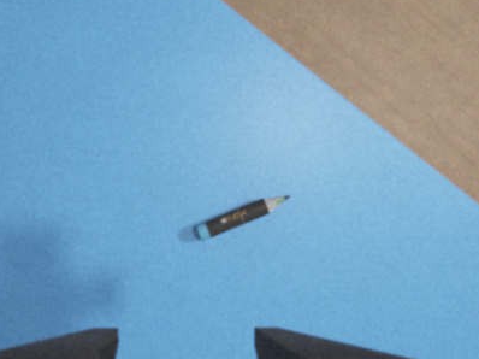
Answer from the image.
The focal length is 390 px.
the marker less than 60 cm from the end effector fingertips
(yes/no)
Yes
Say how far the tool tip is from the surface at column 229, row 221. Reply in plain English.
Distance from the fingertips to the surface at column 229, row 221: 27.1 cm.
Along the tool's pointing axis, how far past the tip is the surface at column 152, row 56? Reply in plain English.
The surface at column 152, row 56 lies ahead of the gripper tips, along the gripper axis, by 28.9 cm.
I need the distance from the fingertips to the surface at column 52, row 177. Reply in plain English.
From the fingertips, the distance to the surface at column 52, row 177 comes to 32.4 cm.
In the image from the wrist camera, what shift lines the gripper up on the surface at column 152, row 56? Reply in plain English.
For a straight-on approach to the surface at column 152, row 56, shift the end effector 3.4 cm left and 15.8 cm up.
